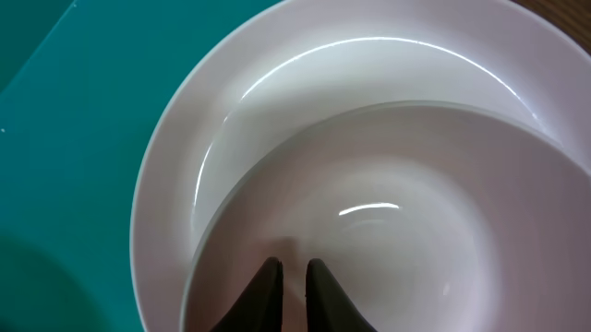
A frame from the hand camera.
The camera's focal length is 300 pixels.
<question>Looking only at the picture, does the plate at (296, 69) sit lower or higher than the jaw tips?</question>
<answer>Higher</answer>
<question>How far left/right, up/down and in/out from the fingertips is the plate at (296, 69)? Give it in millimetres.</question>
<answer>Right 1 mm, up 56 mm, forward 50 mm</answer>
